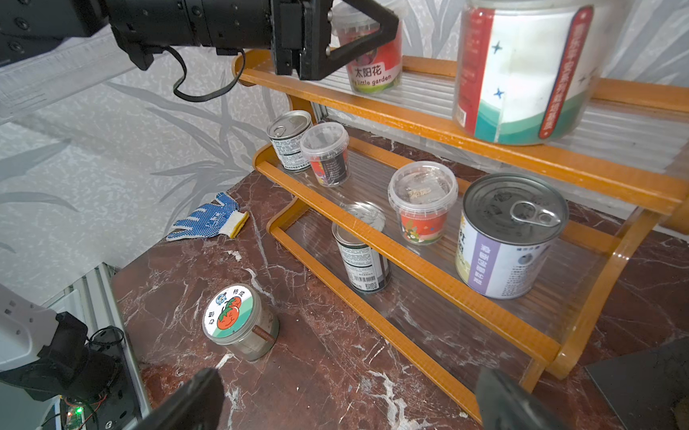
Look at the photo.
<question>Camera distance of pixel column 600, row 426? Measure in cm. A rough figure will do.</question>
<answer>29 cm</answer>
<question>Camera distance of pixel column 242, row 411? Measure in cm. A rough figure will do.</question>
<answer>39 cm</answer>
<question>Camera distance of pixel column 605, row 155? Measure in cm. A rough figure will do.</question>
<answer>16 cm</answer>
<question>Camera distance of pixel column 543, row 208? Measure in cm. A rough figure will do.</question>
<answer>21 cm</answer>
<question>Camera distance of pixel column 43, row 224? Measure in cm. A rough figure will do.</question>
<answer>58 cm</answer>
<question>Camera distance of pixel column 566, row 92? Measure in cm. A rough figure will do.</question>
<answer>15 cm</answer>
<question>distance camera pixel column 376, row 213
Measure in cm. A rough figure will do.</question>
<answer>37 cm</answer>
